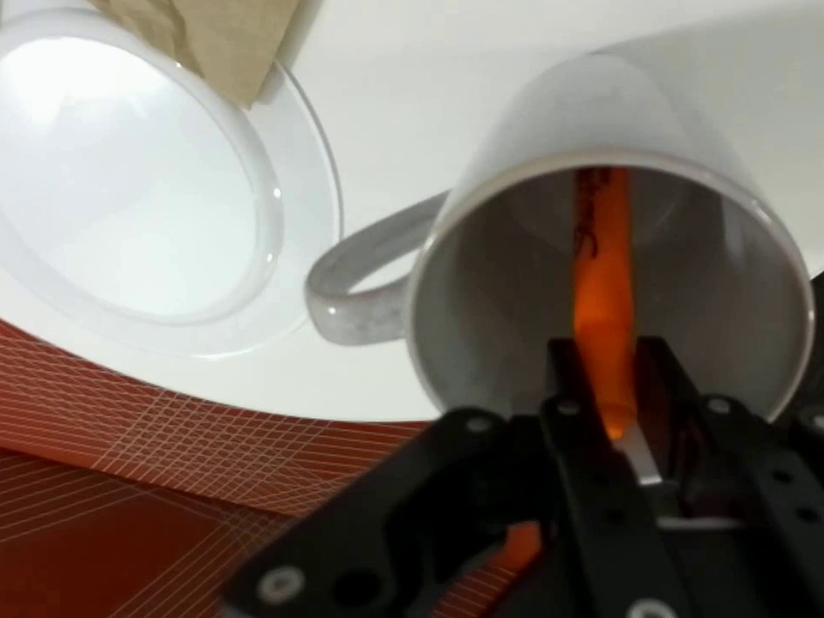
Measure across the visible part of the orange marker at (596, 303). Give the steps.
Physical size ≈ 1.5 cm
Endpoints: (574, 304), (633, 302)
Size in pixels = √((633 - 574)² + (304 - 302)²) = 59 px
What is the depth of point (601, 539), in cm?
8.3
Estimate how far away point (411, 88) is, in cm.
23.3
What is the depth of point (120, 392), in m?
0.712
